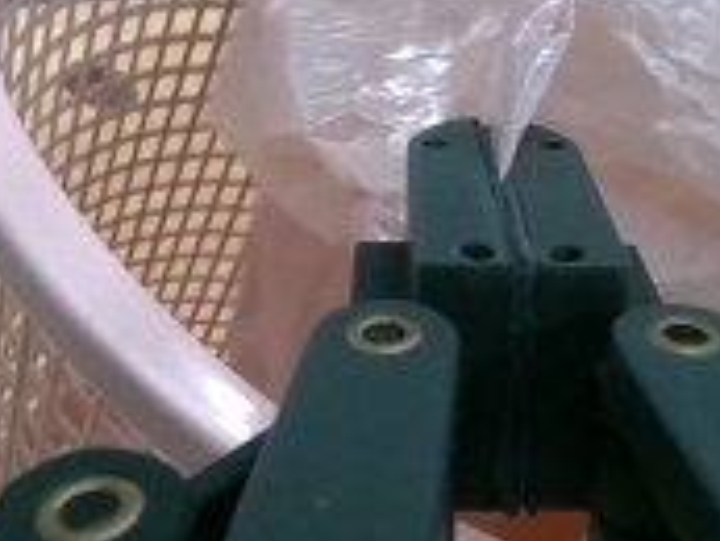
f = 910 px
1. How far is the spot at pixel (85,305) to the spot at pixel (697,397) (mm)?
Close to 81 millimetres.
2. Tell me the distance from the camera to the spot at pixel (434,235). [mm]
Estimated at 91 millimetres.
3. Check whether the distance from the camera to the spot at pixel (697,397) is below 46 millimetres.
Nope.
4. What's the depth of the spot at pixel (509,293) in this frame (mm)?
86 millimetres.
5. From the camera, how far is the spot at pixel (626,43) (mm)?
Looks like 142 millimetres.
